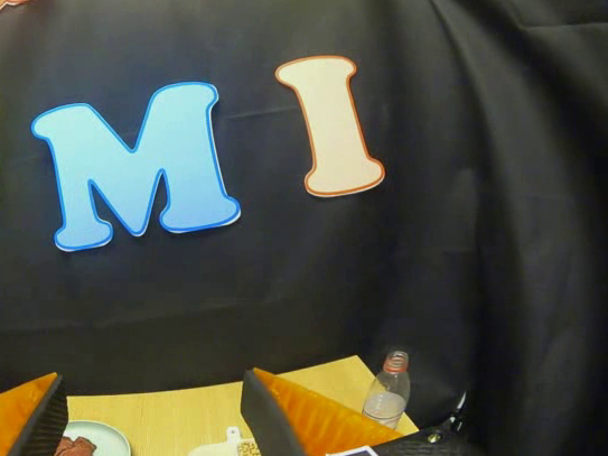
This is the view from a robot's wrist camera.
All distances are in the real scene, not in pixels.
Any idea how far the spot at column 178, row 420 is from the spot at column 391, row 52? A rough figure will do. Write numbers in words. Ninety-one centimetres.
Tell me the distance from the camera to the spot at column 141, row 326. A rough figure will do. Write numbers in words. Fifty-nine centimetres.
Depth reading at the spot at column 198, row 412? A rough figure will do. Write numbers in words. Fifty-four centimetres.
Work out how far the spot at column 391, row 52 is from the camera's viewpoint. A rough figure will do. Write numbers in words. Sixty-nine centimetres.
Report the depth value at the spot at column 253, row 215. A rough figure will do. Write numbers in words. Sixty-three centimetres.
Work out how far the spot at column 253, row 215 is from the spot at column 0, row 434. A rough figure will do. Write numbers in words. Fifty-eight centimetres.
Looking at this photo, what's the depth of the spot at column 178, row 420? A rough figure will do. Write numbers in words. Fifty-one centimetres.
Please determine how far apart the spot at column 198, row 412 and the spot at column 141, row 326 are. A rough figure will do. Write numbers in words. Twenty-one centimetres.
